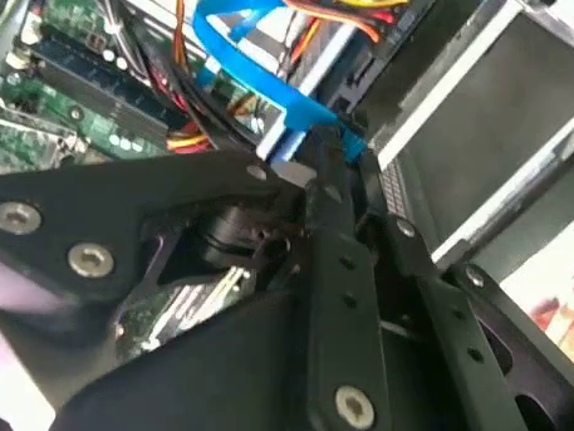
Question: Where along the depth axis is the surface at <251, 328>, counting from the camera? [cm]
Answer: 7.7 centimeters.

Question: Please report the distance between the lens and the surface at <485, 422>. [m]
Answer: 0.070 meters.

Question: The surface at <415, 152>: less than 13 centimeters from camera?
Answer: No.

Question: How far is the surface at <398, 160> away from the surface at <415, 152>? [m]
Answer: 0.012 meters.

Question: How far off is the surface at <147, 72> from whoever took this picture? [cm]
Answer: 26.3 centimeters.

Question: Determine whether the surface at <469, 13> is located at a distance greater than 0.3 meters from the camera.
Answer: No.

